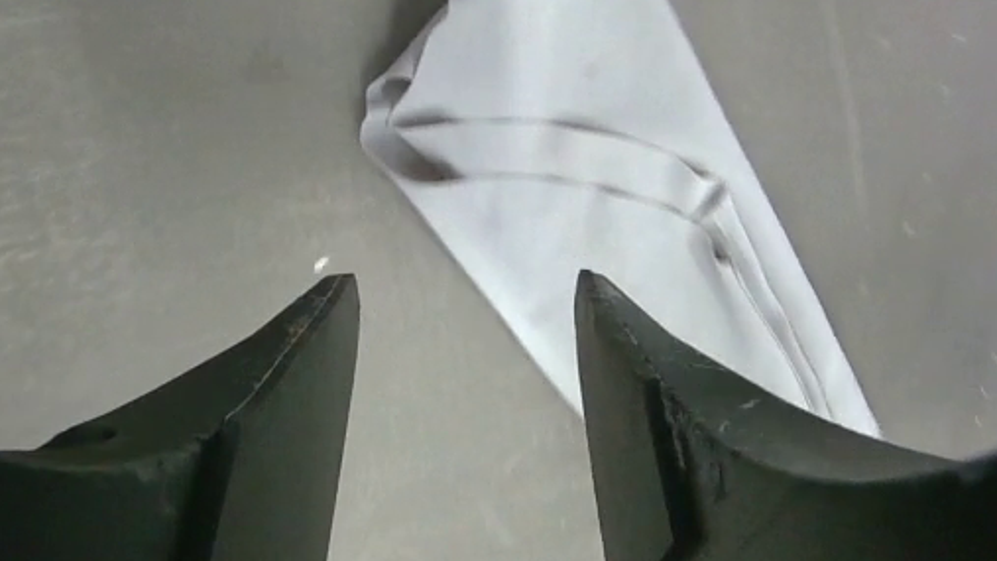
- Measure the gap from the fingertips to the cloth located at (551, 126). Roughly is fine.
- 8 cm
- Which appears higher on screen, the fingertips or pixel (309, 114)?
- pixel (309, 114)
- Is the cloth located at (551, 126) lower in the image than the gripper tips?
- no
